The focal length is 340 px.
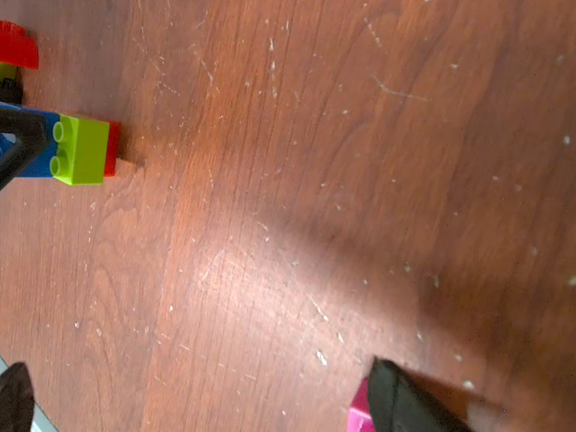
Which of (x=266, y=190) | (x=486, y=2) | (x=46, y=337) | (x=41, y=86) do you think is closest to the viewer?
(x=486, y=2)

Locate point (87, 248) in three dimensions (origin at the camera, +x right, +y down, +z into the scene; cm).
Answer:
(-13.1, 2.1, 20.3)

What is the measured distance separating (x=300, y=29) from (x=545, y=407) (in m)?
0.137

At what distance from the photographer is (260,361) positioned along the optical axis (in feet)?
0.522

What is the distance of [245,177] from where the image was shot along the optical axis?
0.153m

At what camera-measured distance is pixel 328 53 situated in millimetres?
134

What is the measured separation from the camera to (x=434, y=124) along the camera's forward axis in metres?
0.125

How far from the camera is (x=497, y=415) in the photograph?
0.130 m

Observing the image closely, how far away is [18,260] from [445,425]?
296 mm

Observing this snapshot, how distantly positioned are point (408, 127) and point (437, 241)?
36mm

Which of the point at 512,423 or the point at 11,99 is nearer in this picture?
the point at 512,423

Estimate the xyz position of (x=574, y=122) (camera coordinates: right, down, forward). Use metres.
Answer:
(0.075, -0.025, 0.114)

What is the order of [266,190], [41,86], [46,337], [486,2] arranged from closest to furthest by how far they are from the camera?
[486,2] → [266,190] → [41,86] → [46,337]

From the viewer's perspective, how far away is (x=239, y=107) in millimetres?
150

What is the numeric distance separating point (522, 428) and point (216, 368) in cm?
11.2

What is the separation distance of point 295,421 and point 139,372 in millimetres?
96

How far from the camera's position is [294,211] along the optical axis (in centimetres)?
14.6

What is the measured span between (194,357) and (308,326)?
6.6 centimetres

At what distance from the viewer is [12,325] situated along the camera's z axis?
254mm

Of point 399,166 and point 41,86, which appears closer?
point 399,166

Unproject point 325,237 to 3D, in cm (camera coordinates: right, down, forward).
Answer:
(1.3, 0.7, 14.2)

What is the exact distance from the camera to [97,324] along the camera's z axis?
20.5 cm

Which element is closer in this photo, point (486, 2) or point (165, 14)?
point (486, 2)
